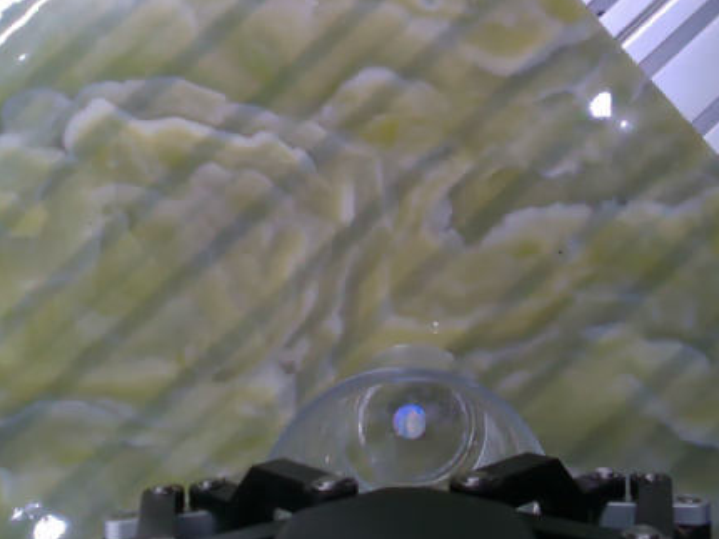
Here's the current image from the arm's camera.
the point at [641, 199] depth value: 14.6 in
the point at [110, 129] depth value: 15.2 in
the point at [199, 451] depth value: 15.1 in
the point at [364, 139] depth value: 14.9 in
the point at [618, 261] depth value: 14.7 in
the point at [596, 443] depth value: 14.7 in
